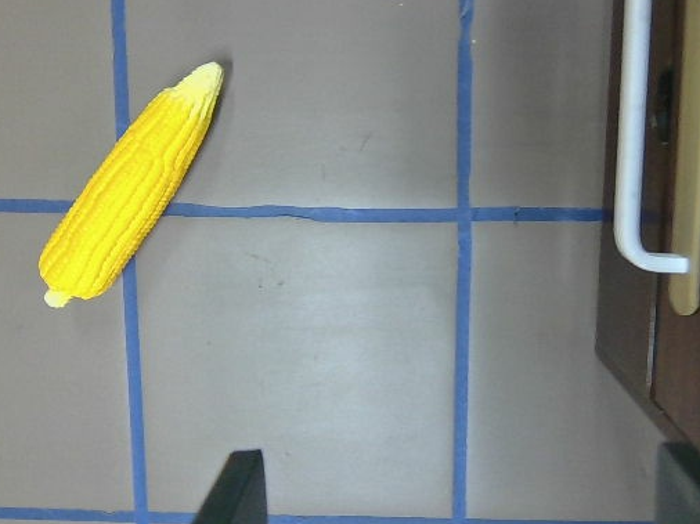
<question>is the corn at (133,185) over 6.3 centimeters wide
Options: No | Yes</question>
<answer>No</answer>
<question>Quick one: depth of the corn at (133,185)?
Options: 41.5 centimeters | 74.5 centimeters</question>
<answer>41.5 centimeters</answer>
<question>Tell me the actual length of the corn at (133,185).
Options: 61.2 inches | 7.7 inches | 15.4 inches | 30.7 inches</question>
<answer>7.7 inches</answer>
